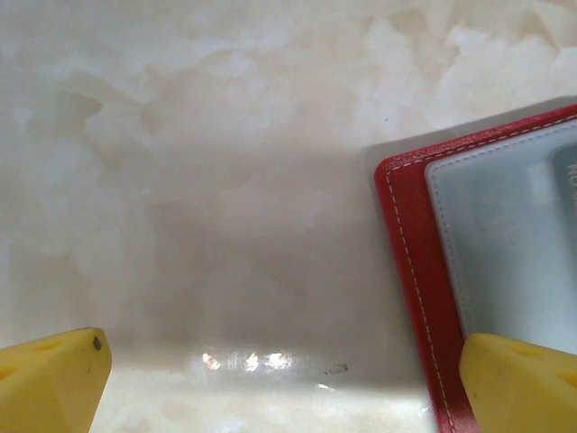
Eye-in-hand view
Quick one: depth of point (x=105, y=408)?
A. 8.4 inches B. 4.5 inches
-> B
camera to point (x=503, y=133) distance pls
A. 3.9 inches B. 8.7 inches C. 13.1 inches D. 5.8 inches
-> A
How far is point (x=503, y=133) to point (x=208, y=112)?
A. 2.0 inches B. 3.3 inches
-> B
